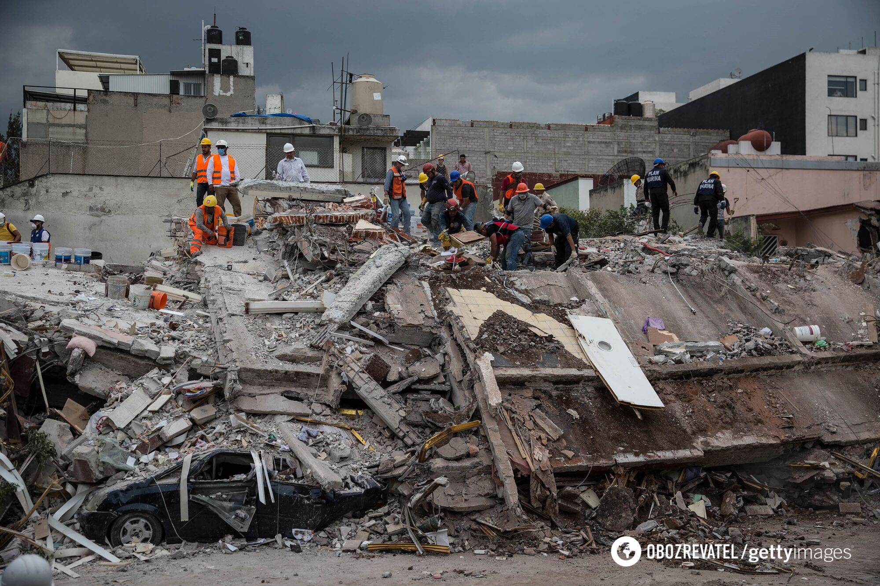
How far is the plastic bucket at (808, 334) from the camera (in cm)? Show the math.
Edge pixels: (793, 332), (820, 330)
Physical span: about 36.0 cm
Apparent span = sqrt((820 - 793)^2 + (332 - 330)^2) = 27 px
Focal length: about 700 px
Distance from the camera = focal length * physical span / apparent span = 700 * 36.0 / 27 = 933.3 cm
